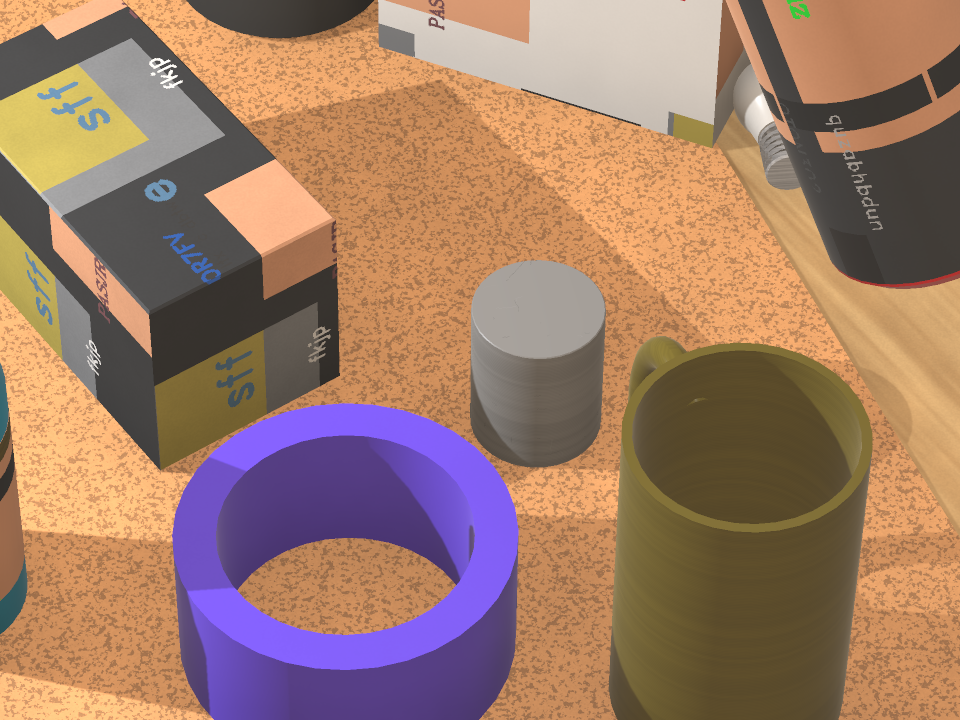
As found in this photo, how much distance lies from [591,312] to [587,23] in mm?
140

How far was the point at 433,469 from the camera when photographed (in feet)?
4.168

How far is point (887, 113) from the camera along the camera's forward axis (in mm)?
1157

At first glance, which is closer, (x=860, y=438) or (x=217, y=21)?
(x=860, y=438)

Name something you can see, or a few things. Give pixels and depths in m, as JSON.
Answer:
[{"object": "mug", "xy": [725, 582], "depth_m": 1.181}]

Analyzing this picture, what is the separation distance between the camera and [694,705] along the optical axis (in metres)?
1.225

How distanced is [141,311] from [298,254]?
54mm

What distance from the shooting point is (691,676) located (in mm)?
1216

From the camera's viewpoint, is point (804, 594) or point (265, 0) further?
point (265, 0)

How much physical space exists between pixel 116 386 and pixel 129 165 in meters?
0.069

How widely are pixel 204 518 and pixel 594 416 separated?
0.465 feet

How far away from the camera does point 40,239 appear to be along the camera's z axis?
132.3cm

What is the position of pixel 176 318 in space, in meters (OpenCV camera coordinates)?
(-0.091, -0.012, 1.283)

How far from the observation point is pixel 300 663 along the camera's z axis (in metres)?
1.216

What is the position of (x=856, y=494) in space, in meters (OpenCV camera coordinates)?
(0.104, 0.037, 1.178)

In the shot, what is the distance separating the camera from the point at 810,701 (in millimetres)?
1233

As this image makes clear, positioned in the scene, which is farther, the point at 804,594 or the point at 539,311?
the point at 539,311

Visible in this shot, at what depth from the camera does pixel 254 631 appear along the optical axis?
48.18 inches
